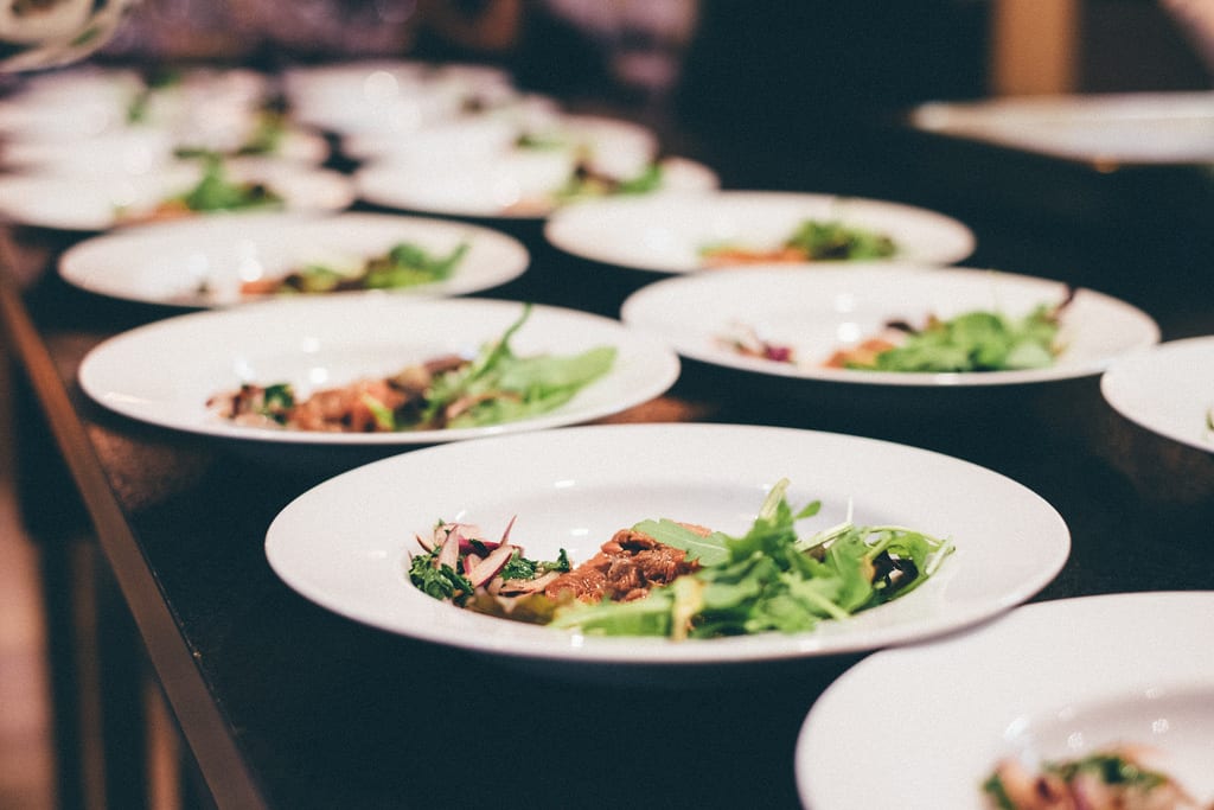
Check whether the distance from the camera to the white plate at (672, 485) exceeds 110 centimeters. no
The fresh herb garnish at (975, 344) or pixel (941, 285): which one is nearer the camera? The fresh herb garnish at (975, 344) is closest.
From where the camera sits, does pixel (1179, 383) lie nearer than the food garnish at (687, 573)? no
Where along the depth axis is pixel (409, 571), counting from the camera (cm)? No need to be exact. 67 centimeters.
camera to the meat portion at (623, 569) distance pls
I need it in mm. Around 672 millimeters.
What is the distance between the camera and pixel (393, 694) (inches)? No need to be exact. Its depth is about 25 inches.
